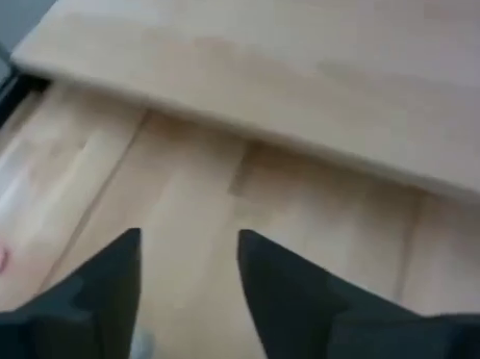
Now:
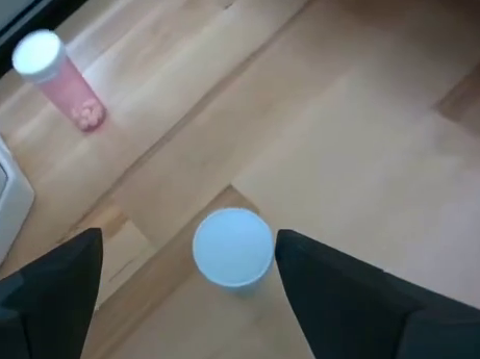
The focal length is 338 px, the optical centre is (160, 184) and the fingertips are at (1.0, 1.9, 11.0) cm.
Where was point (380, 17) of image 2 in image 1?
[183, 135]
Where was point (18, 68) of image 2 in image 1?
out of view
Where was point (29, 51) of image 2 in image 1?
out of view
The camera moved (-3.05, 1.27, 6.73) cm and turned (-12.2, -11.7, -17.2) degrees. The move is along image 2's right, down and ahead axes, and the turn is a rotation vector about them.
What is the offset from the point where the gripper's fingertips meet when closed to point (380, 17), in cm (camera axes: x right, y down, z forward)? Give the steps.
In image 1: (183, 135)
Lens distortion: small
With the camera's turn undone = (183, 135) rotated by (12.2, 11.7, 17.2) degrees = (283, 76)
Disparity in x = 283 − 380 = -97 px
Pixels from centre = 283 − 160 = 123 px
Depth = (focal length × move right − pixels from centre × move ahead) / disparity = (338 × (-3.05) − 123 × 6.73) / (-97) = (-1030.9 − 827.79) / (-97) = -1858.69 / (-97) = 19.2 cm
Right of the camera ≈ 12.7 cm
Down from the camera ≈ -9.7 cm
From the fingertips = (right, down, depth) − fingertips = (12.7, -9.7, 19.2) − (1.0, 1.9, 11.0) = (11.7, -11.6, 8.2) cm
Would the fingertips close on that exact spot? no
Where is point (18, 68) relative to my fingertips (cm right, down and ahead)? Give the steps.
In image 1: out of view, so can't triangulate
Depth by eye ≈ 16.0 cm
Right of the camera = (x − centre x) × depth / focal length = (18 − 160) × 16.0 / 338 = -6.7 cm
Down from the camera = (y − centre y) × depth / focal length = (68 − 184) × 16.0 / 338 = -5.5 cm
From the fingertips = (right, down, depth) − fingertips = (-6.7, -5.5, 16.0) − (1.0, 1.9, 11.0) = (-7.7, -7.4, 5.0) cm
Would the fingertips close on that exact spot? no
